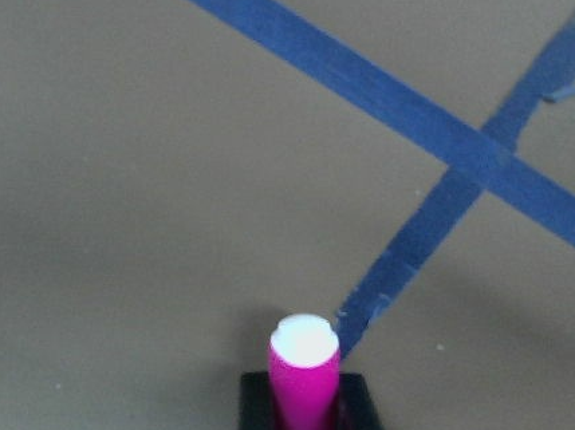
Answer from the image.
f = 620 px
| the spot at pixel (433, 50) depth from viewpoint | 13.5 cm. |
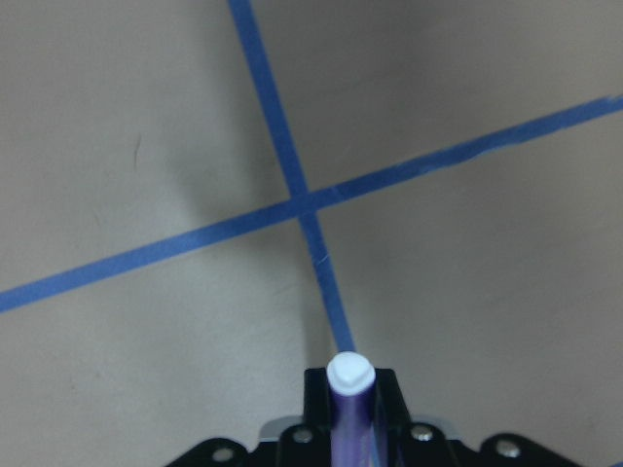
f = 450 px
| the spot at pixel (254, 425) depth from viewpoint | 26.3 cm. |
